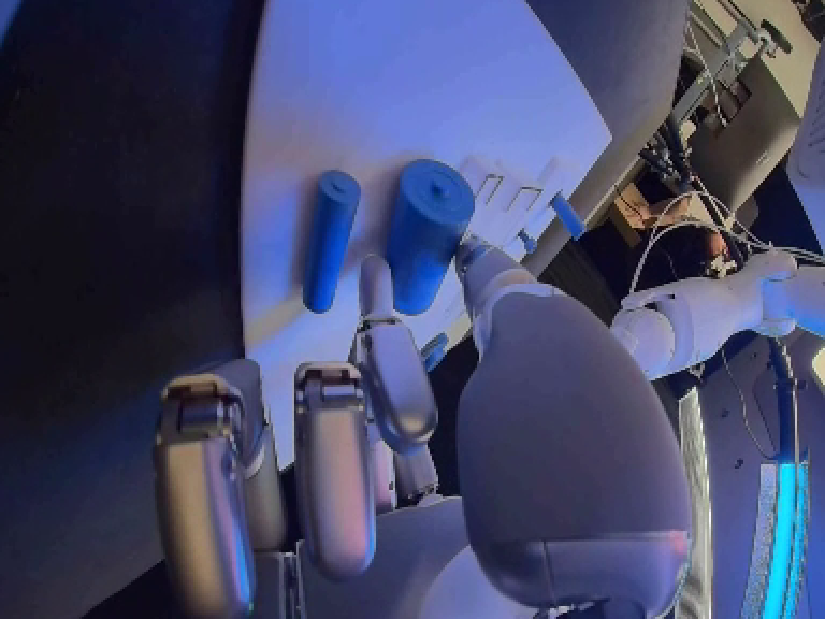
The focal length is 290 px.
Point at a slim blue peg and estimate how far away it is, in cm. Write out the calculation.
Position in the image: (329, 239)
Endpoints: (315, 313), (343, 172)
Size in pixels = √((343 − 315)² + (313 − 172)²) = 144 px
Real size ≈ 4.9 cm
Distance = focal length × real size / size in pixels = 290 × 4.9 / 144 = 9.9 cm
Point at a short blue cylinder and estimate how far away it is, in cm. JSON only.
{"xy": [424, 235], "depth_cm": 10.7}
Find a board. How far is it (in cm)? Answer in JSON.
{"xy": [387, 59], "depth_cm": 7.2}
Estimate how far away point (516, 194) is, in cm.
16.3
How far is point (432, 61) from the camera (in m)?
0.082
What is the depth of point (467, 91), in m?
0.103
